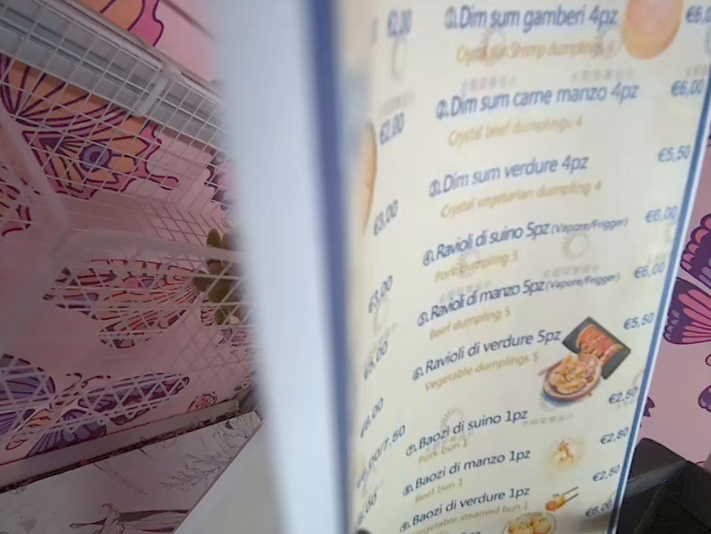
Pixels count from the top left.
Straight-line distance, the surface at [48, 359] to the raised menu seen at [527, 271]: 44.9 centimetres.
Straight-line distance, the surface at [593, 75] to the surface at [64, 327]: 44.9 centimetres.
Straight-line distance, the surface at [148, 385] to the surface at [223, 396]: 20.4 centimetres.
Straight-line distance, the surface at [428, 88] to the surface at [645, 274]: 9.7 centimetres.
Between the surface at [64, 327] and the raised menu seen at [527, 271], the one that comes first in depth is the raised menu seen at [527, 271].
